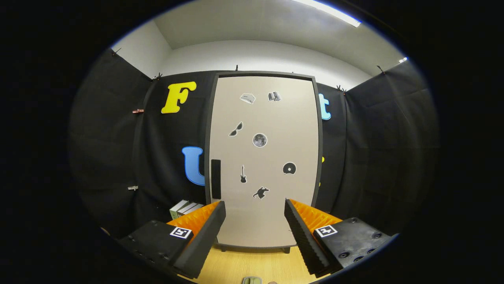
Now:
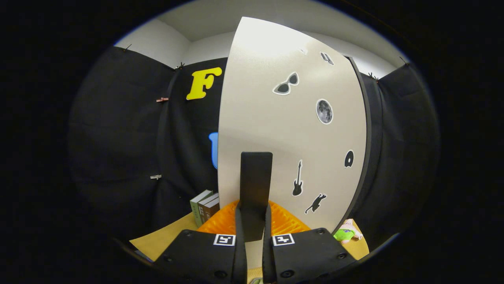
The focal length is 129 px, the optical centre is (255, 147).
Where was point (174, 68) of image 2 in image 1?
[151, 78]
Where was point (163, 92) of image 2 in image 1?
[139, 104]
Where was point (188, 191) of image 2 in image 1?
[164, 201]
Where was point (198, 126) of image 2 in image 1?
[171, 140]
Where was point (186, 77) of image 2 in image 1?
[162, 90]
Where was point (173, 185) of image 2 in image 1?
[149, 196]
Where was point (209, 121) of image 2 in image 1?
[182, 135]
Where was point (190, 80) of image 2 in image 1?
[166, 93]
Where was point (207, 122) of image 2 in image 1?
[181, 137]
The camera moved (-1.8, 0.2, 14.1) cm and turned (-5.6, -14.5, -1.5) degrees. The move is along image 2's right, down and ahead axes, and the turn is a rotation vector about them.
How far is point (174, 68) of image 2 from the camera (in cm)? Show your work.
In image 1: (151, 78)
Lens distortion: too large to triangulate
Depth by eye ≈ 85.2 cm
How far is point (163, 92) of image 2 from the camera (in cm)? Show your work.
In image 1: (139, 104)
Lens distortion: too large to triangulate
Depth by eye ≈ 81.8 cm
